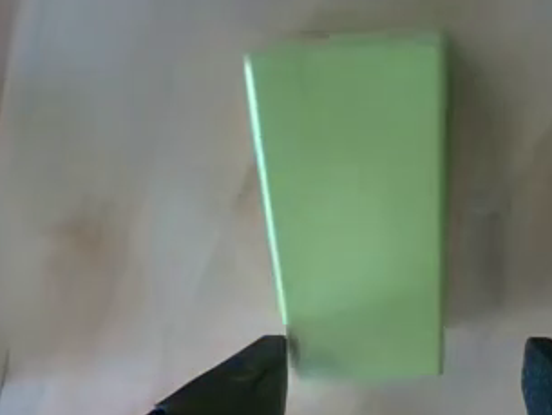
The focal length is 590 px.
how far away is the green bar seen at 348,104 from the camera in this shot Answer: 8.7 cm
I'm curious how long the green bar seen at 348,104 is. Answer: 6.0 cm
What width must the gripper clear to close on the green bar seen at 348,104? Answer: 2.9 cm
